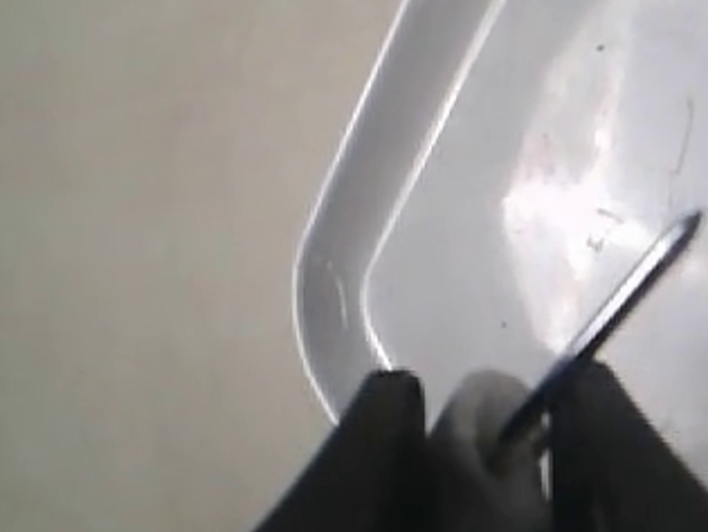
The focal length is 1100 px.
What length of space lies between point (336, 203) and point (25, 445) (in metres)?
0.279

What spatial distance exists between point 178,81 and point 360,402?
0.251 metres

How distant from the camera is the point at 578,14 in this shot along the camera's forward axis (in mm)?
200

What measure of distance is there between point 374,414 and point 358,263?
16.6 cm

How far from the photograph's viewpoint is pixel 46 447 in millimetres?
479

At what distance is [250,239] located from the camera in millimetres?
318

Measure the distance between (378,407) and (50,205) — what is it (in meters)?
0.362

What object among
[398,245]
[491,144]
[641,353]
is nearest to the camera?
[641,353]

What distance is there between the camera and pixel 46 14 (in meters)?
0.430

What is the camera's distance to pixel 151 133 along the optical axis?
0.364m

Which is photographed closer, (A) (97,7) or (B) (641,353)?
(B) (641,353)

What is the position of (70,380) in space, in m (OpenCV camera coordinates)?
(-0.107, 0.043, 0.447)

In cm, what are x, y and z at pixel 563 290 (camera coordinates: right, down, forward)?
(4.0, 0.5, 21.3)

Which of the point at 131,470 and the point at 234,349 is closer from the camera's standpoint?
the point at 234,349

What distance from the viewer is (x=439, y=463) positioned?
114mm

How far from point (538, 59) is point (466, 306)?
0.188ft

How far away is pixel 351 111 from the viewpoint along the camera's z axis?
0.268 m

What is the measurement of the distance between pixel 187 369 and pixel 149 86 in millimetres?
91

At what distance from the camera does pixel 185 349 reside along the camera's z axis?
360mm

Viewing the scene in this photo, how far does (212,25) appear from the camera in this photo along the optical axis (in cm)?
32.2

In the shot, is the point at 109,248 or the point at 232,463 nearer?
the point at 232,463

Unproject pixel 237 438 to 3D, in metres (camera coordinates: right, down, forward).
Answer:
(-0.033, 0.050, 0.338)

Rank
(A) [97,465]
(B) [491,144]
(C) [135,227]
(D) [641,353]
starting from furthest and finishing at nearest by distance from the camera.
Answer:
(A) [97,465] > (C) [135,227] > (B) [491,144] > (D) [641,353]
